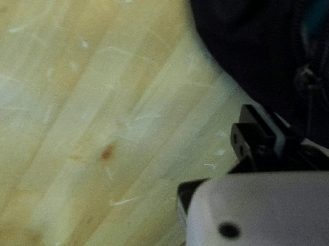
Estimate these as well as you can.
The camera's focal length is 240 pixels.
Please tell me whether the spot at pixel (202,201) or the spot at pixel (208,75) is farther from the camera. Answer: spot at pixel (208,75)
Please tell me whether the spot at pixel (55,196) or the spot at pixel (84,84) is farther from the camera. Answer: spot at pixel (55,196)
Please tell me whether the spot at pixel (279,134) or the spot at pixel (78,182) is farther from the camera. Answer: spot at pixel (78,182)
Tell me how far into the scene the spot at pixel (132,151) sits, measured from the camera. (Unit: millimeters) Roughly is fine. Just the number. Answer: 258
